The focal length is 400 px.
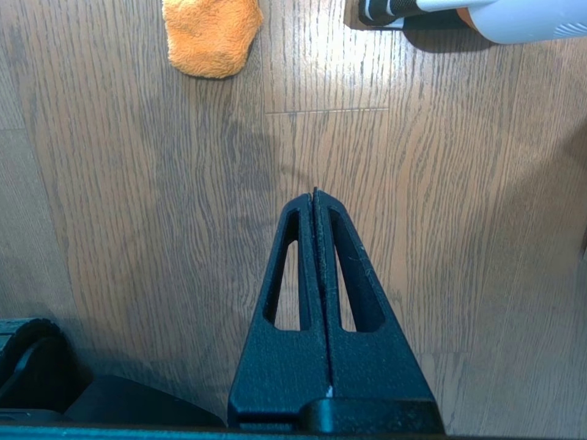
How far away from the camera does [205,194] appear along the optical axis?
435 millimetres

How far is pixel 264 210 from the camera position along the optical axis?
0.45m

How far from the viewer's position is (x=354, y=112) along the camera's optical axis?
0.41 m

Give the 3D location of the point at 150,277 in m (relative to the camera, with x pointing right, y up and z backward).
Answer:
(-0.175, -0.068, -0.470)

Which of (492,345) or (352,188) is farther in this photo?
(492,345)

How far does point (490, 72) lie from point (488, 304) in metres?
0.28

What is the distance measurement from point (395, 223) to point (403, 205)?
23 mm

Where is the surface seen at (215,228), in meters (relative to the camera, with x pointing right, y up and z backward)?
(-0.091, -0.009, -0.450)

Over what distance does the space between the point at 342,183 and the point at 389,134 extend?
0.07 metres

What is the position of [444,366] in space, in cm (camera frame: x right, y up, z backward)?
(20.1, -19.7, -53.4)

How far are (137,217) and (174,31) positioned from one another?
7.96 inches

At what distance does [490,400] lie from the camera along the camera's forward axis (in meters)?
0.56

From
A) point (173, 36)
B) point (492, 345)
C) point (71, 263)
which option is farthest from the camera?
point (492, 345)

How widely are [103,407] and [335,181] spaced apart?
15.21 inches

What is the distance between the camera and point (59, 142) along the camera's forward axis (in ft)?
1.34

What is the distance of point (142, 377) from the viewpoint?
0.53 meters

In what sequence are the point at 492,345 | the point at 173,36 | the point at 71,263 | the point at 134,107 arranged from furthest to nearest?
1. the point at 492,345
2. the point at 71,263
3. the point at 134,107
4. the point at 173,36

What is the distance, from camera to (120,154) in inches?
16.37

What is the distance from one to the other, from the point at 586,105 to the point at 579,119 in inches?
0.59

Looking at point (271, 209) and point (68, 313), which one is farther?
point (68, 313)

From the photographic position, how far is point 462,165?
43.7 cm

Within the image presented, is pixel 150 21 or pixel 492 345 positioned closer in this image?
pixel 150 21

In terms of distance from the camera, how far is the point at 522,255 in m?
0.48
